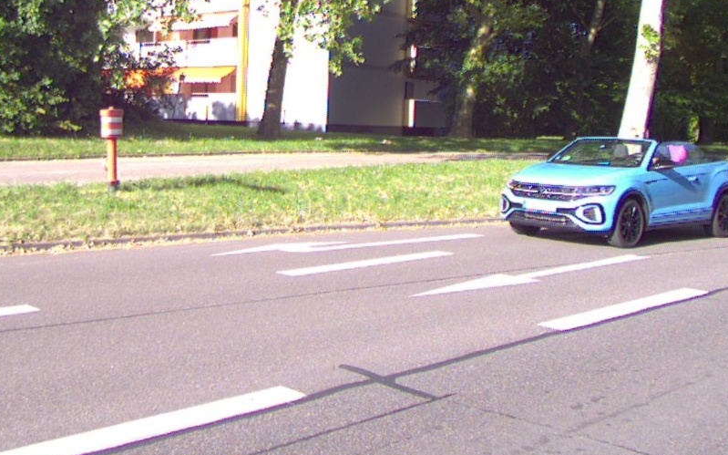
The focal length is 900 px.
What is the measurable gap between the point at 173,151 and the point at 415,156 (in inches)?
235

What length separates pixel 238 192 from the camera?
46.5 ft

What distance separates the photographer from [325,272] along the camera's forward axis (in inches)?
382

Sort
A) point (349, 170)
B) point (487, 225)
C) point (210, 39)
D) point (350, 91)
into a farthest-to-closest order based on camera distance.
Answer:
point (210, 39) > point (350, 91) > point (349, 170) > point (487, 225)

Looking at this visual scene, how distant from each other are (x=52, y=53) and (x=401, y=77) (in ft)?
98.0

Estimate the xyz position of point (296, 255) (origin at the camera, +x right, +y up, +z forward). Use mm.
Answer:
(-793, -317, 10654)

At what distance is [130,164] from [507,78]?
22.8 m

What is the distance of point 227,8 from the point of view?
4579 centimetres

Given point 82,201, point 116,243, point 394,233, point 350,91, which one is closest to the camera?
point 116,243

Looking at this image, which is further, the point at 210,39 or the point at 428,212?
the point at 210,39

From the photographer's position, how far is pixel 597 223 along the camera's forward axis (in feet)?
43.8

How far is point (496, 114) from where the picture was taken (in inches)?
1521

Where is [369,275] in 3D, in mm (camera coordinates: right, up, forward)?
(21, -470, 9617)

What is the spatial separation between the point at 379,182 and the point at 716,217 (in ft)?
17.2

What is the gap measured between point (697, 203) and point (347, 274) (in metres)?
6.99

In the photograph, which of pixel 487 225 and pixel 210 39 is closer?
pixel 487 225

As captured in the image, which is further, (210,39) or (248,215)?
(210,39)

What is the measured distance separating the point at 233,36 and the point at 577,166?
111 feet

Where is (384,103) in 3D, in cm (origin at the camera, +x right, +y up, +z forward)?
(95, 609, 4712)

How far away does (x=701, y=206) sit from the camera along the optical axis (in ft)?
47.6

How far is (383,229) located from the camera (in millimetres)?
13638

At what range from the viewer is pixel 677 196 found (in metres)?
14.1

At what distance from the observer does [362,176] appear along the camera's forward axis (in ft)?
56.6
